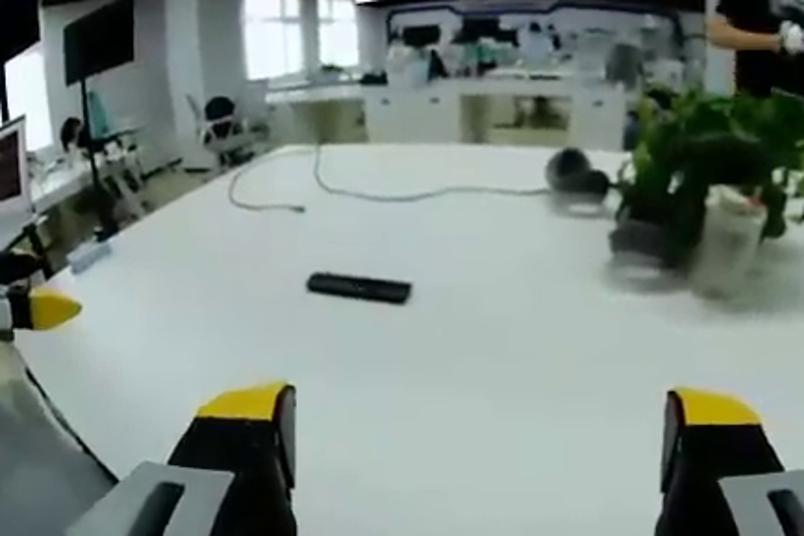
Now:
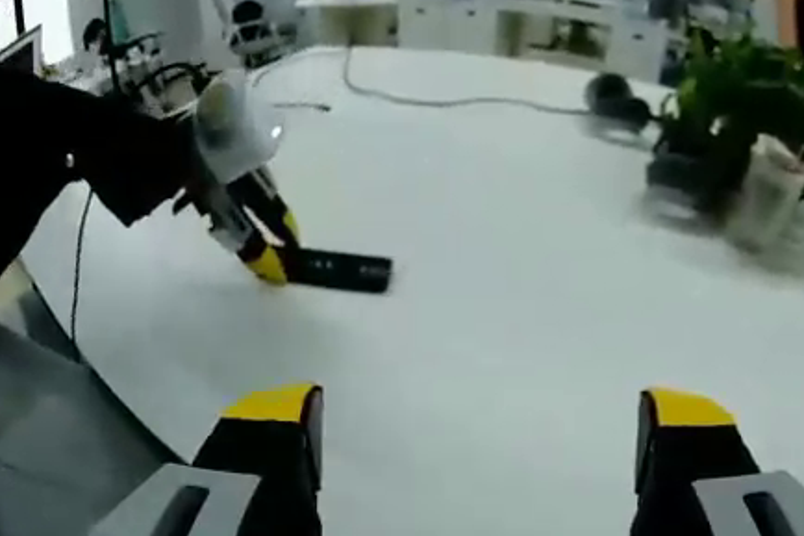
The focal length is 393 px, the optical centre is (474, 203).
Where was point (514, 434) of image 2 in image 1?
[503, 498]
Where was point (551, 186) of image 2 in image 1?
[520, 267]
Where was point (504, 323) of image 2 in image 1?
[485, 400]
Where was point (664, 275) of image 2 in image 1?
[635, 336]
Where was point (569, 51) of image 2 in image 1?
[533, 126]
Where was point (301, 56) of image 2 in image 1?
[273, 156]
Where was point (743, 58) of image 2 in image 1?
[689, 115]
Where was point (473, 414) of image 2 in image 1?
[463, 484]
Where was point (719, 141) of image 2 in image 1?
[676, 200]
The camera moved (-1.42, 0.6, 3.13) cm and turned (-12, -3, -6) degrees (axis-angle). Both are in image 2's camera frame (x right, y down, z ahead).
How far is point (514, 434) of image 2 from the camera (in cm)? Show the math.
Match in image 1: (503, 498)
Lens distortion: too large to triangulate
Estimated depth ≈ 24.7 cm
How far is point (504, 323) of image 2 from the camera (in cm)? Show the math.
Match in image 1: (485, 400)
Lens distortion: too large to triangulate
Estimated depth ≈ 33.5 cm
